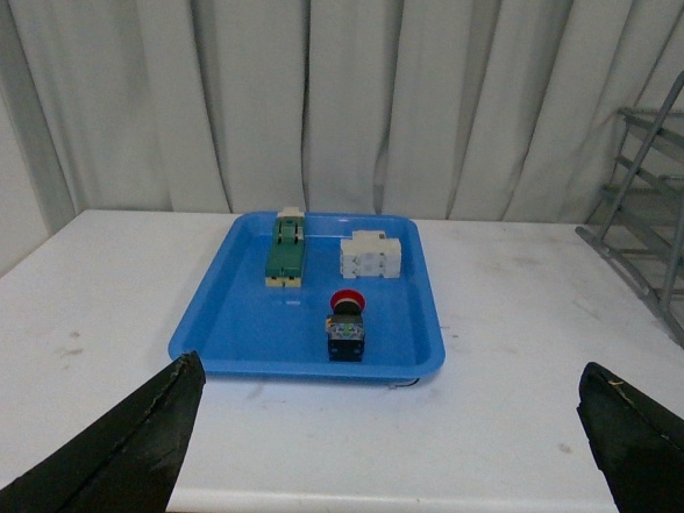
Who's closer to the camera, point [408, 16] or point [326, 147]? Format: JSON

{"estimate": "point [408, 16]"}

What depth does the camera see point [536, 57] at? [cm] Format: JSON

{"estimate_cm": 60.7}

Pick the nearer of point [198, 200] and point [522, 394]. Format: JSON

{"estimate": "point [522, 394]"}

